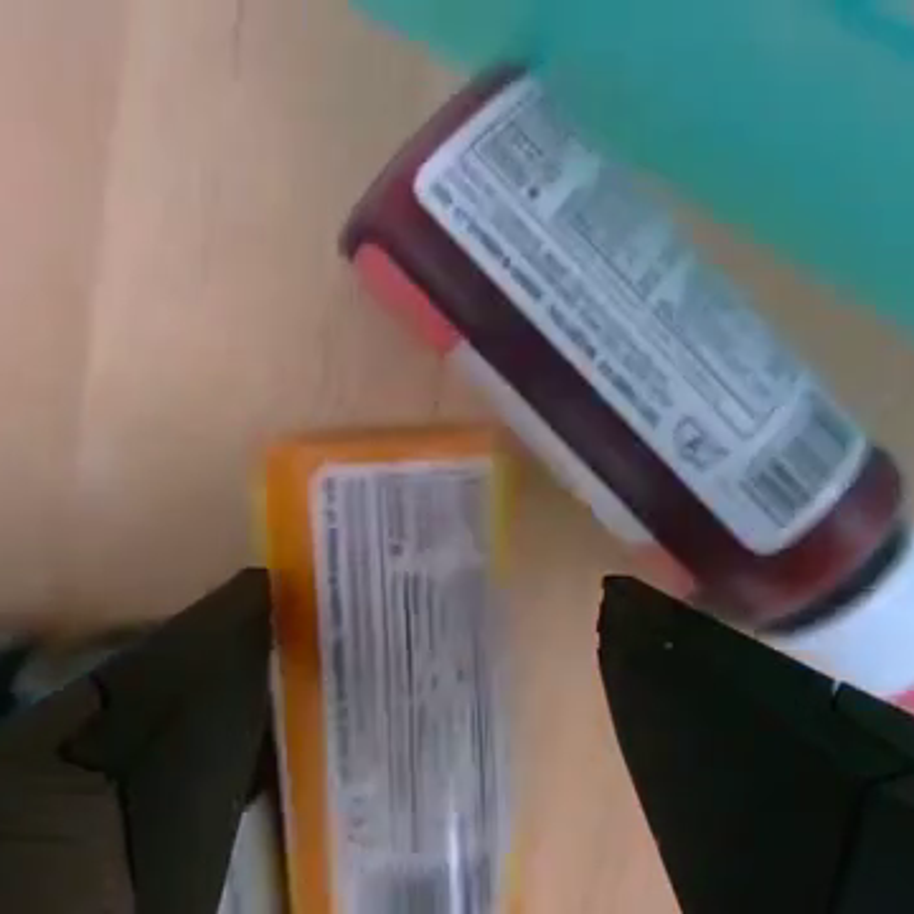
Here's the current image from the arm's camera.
Seen from in front of a backlit sign showing this photo, does the dark red bottle located at [625, 356] appear to the left or right of the orange bottle located at [384, 663]?
right

Switching this landscape shot to portrait by rotating it 90 degrees to the right, is the orange bottle located at [384, 663] below or above the dark red bottle located at [625, 356]?
above

